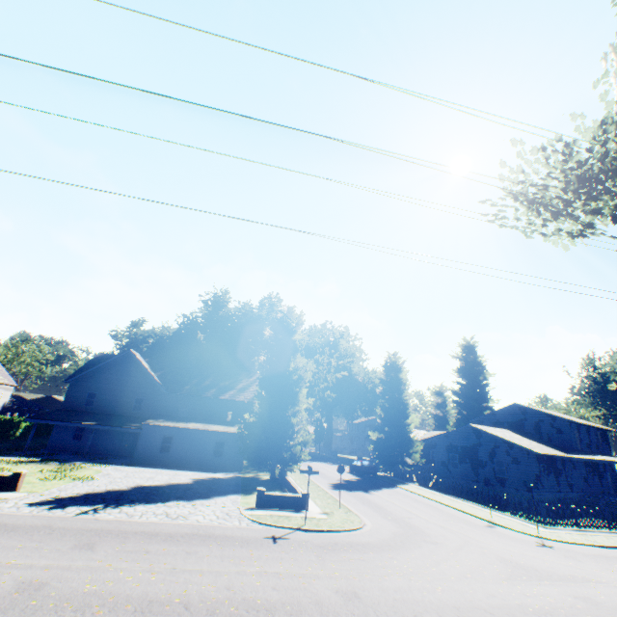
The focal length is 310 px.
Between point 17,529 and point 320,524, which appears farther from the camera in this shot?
point 320,524

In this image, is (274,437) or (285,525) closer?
(285,525)

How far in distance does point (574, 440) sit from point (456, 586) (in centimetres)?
3523

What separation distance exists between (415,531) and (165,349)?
46798 millimetres

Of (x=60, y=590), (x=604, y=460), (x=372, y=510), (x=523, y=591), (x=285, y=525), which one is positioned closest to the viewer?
(x=60, y=590)

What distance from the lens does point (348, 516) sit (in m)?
16.8

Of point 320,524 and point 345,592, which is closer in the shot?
point 345,592

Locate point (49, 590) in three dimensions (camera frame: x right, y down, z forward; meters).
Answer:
(-6.18, 6.73, 7.37)

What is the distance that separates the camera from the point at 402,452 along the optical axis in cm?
3859

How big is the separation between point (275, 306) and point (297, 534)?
4209 centimetres

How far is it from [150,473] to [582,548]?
89.8 ft

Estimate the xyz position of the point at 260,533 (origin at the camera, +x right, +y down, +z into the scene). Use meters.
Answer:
(-1.98, 9.35, 12.82)

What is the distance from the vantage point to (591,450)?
35.6 meters

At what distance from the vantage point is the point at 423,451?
5322cm

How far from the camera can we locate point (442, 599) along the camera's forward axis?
8.89 meters

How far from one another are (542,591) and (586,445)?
35.6m

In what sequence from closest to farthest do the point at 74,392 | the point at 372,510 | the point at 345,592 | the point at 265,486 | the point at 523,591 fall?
1. the point at 345,592
2. the point at 523,591
3. the point at 372,510
4. the point at 265,486
5. the point at 74,392

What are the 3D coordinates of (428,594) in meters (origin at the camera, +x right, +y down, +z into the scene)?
(3.54, 8.43, 9.09)

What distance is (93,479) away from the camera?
19734 mm

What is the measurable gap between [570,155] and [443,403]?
70568 mm

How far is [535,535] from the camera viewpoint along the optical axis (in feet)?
55.2

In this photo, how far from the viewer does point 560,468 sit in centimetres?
3112

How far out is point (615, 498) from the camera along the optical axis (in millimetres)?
29609
